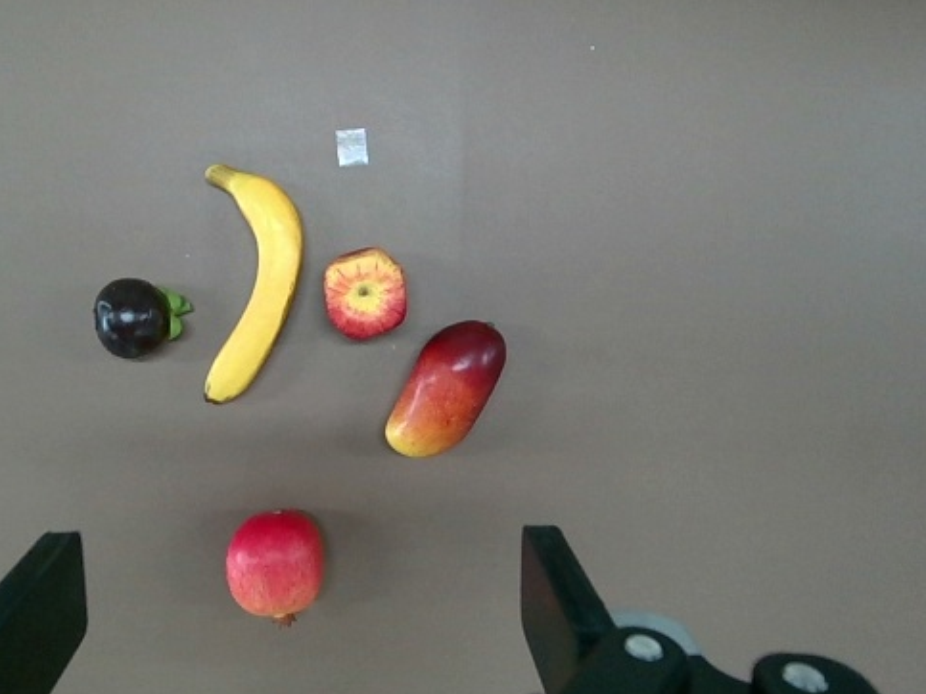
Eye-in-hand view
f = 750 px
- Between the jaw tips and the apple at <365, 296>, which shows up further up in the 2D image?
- the apple at <365, 296>
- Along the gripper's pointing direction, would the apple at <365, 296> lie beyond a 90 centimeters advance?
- no
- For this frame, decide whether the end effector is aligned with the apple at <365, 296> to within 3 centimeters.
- yes
